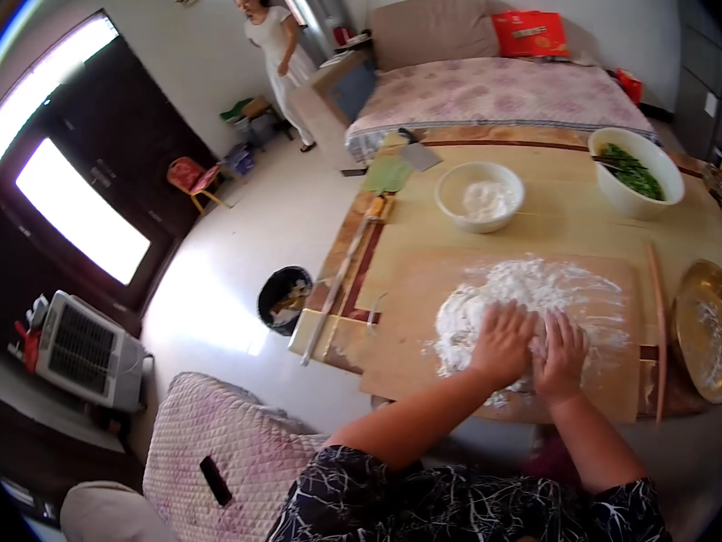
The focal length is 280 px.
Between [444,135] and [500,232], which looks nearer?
[500,232]

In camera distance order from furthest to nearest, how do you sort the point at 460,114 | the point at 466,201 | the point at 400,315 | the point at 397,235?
1. the point at 460,114
2. the point at 397,235
3. the point at 466,201
4. the point at 400,315

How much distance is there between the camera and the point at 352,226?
77.2 cm

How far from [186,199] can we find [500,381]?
9.243 ft

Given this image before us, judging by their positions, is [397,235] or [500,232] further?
[397,235]

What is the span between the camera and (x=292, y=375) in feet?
5.442

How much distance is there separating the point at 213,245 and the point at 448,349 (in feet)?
6.508

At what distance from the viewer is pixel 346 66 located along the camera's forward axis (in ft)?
4.347

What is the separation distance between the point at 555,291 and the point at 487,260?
16.3 centimetres

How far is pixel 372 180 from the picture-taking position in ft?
2.823

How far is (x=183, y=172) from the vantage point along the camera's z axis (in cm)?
205.0

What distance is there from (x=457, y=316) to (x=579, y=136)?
2.678ft

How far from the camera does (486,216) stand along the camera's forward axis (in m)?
0.579

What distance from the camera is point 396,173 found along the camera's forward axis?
2.743 ft

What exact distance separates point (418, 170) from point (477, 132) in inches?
10.73

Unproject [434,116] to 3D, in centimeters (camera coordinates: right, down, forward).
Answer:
(33.4, -71.4, 111.1)

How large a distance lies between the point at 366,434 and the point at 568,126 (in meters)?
1.283

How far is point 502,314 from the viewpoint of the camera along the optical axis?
1.247 feet

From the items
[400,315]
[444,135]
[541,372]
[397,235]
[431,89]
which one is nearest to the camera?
[541,372]

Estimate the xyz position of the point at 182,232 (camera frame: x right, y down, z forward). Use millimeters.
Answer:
(-1745, -369, 2286)

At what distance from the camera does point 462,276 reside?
541 millimetres

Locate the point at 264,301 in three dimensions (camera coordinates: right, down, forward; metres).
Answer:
(-0.397, 0.125, 1.092)

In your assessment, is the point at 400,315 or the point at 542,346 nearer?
the point at 542,346
